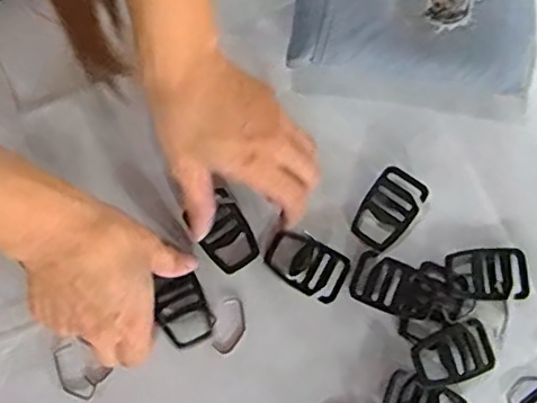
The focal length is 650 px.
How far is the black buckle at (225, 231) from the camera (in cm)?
44.4
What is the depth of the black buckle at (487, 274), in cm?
43.3
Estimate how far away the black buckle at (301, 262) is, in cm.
43.8
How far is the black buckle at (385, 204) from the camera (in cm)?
44.4
